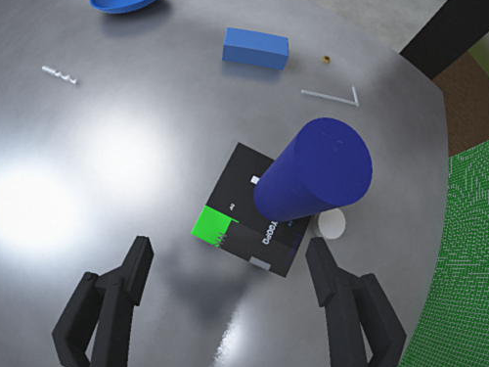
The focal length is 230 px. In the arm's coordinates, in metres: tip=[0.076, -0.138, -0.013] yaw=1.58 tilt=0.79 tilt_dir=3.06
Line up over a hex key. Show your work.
Hex key: pixel (334, 98)
Going straight down, the gripper lands at: (224, 245)
Error right in the picture ≈ 0.121 m
Error up in the picture ≈ 0.150 m
Picture right, in the arm's axes = (cos(yaw), sin(yaw)) = (cos(1.58), sin(1.58)) = (-0.009, 1.000)
Picture up, in the arm's axes = (-sin(yaw), cos(yaw)) = (-1.000, -0.009)
Move = error right × picture right + error up × picture up = 0.121 × (-0.009, 1.000) + 0.150 × (-1.000, -0.009) = (-0.151, 0.120) m
New position = tip + move = (0.076, -0.138) + (-0.151, 0.120) = (-0.075, -0.018) m
Distance to move = √((-0.151)² + 0.120²) = 0.193 m
Lined up before moving (within 0.02 m)? 0.193 ≥ 0.02, so no
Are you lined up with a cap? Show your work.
Cap: pixel (329, 223)
Going straight down, the gripper lands at: (224, 245)
Error right in the picture ≈ 0.090 m
Error up in the picture ≈ 0.015 m
Picture right, in the arm's axes = (cos(yaw), sin(yaw)) = (cos(1.58), sin(1.58)) = (-0.009, 1.000)
Picture up, in the arm's axes = (-sin(yaw), cos(yaw)) = (-1.000, -0.009)
Move = error right × picture right + error up × picture up = 0.090 × (-0.009, 1.000) + 0.015 × (-1.000, -0.009) = (-0.016, 0.090) m
New position = tip + move = (0.076, -0.138) + (-0.016, 0.090) = (0.060, -0.048) m
Distance to move = √((-0.016)² + 0.090²) = 0.091 m
Lined up (within 0.02 m)? 0.091 ≥ 0.02, so no
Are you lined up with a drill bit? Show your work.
Drill bit: pixel (59, 74)
Going straight down, the gripper lands at: (224, 245)
Error right in the picture ≈ -0.200 m
Error up in the picture ≈ 0.180 m
Picture right, in the arm's axes = (cos(yaw), sin(yaw)) = (cos(1.58), sin(1.58)) = (-0.009, 1.000)
Picture up, in the arm's axes = (-sin(yaw), cos(yaw)) = (-1.000, -0.009)
Move = error right × picture right + error up × picture up = -0.200 × (-0.009, 1.000) + 0.180 × (-1.000, -0.009) = (-0.178, -0.202) m
New position = tip + move = (0.076, -0.138) + (-0.178, -0.202) = (-0.102, -0.340) m
Distance to move = √((-0.178)² + (-0.202)²) = 0.269 m
Lined up (within 0.02 m)? 0.269 ≥ 0.02, so no
